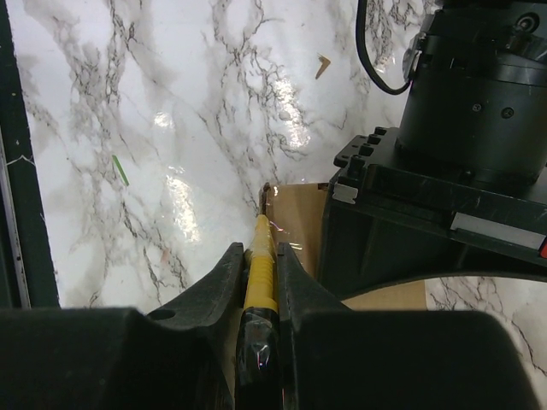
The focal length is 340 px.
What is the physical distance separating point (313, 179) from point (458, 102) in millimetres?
152

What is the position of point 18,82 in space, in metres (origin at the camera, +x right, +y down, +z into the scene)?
(-0.219, -0.106, 0.282)

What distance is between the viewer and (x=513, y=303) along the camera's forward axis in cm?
25.2

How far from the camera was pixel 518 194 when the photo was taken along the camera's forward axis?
114mm

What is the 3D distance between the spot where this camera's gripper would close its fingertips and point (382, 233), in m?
0.059

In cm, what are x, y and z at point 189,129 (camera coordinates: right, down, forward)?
(-7.0, -6.3, 27.1)

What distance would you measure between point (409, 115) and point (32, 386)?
142mm

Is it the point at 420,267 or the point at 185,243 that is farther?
the point at 185,243

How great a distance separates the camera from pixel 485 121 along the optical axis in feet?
0.377

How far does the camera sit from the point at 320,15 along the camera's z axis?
274 mm

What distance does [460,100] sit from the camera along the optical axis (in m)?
0.117

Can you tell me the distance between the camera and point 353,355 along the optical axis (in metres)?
0.032

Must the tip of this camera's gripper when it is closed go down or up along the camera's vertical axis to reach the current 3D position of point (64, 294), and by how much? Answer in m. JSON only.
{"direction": "down", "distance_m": 0.050}

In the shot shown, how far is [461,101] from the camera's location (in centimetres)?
11.7

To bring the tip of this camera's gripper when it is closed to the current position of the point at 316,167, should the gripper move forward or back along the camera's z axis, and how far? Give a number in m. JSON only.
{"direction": "forward", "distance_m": 0.116}

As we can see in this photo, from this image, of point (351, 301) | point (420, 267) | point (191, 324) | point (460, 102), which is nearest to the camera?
point (191, 324)

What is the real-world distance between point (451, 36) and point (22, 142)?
318 mm

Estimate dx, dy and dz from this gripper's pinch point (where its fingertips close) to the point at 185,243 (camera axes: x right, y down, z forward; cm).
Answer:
(-6.5, 1.0, 11.6)

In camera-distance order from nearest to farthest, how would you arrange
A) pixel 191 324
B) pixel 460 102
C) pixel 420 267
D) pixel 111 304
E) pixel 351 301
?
1. pixel 191 324
2. pixel 460 102
3. pixel 420 267
4. pixel 351 301
5. pixel 111 304

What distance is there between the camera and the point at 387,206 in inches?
5.45

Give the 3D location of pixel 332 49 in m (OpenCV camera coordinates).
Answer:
(0.047, -0.128, 0.272)

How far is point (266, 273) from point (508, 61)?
10.4cm

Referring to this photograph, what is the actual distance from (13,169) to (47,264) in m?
0.085

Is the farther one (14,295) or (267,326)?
(14,295)

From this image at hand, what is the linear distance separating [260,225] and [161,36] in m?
0.211

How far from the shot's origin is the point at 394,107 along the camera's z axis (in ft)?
0.874

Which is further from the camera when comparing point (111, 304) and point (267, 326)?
point (111, 304)
